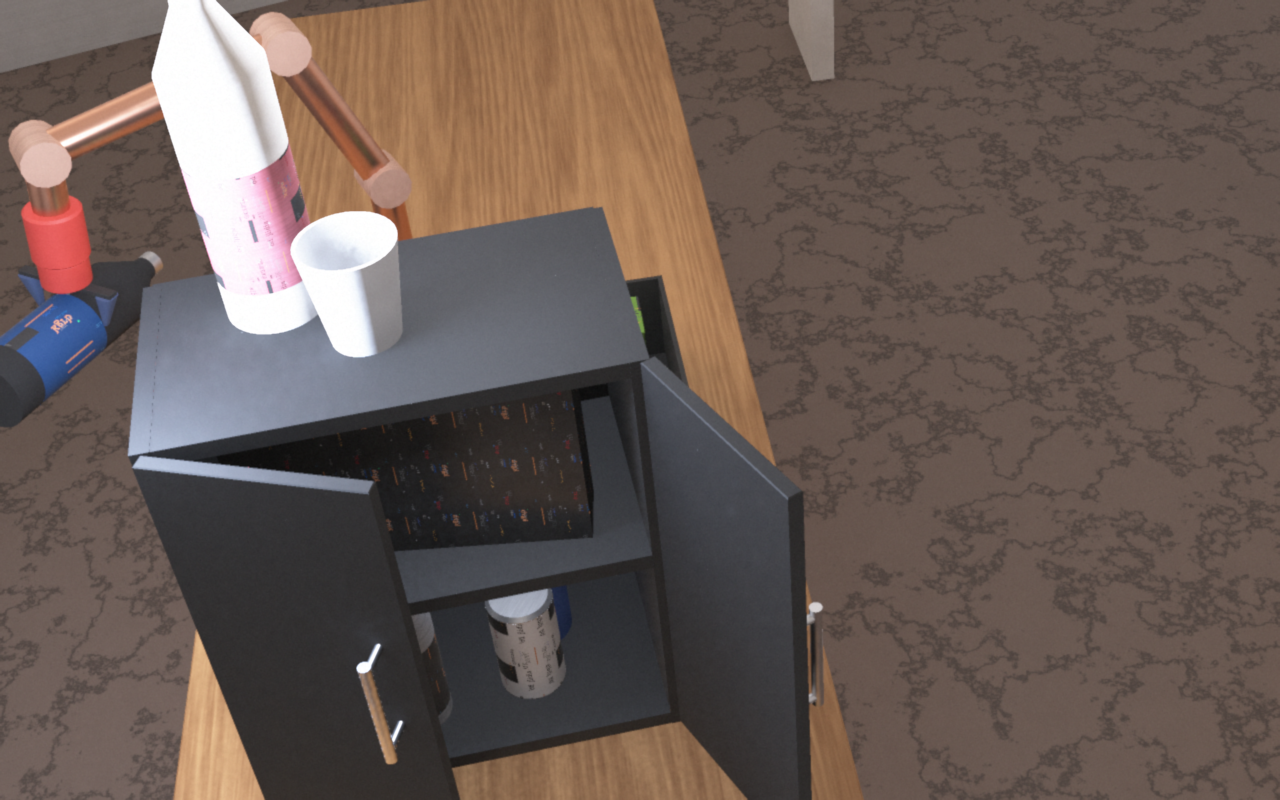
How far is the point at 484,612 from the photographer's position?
5.597ft

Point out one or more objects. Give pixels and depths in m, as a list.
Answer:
- cup (357, 293): 1.277 m
- bottle (67, 336): 1.876 m

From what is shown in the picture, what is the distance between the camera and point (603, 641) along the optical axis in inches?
65.39

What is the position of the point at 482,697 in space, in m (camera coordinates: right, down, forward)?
(-0.159, 0.301, 1.618)

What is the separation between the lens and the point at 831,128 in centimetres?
366.6

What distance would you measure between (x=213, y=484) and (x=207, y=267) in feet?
7.629

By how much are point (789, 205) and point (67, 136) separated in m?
1.920

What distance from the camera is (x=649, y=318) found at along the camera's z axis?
1.998 metres

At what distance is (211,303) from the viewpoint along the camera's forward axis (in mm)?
1406

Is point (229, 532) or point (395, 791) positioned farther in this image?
point (395, 791)

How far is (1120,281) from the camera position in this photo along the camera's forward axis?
3144 millimetres

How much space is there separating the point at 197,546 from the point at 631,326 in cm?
39.6

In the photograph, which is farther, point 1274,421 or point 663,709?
point 1274,421

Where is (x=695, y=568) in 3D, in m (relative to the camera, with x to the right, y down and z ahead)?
(0.048, 0.145, 1.379)

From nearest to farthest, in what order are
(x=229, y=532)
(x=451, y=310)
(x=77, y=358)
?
(x=229, y=532)
(x=451, y=310)
(x=77, y=358)

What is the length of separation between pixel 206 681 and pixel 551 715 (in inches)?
15.01

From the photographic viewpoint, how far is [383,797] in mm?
1477

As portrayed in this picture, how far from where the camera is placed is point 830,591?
102.10 inches
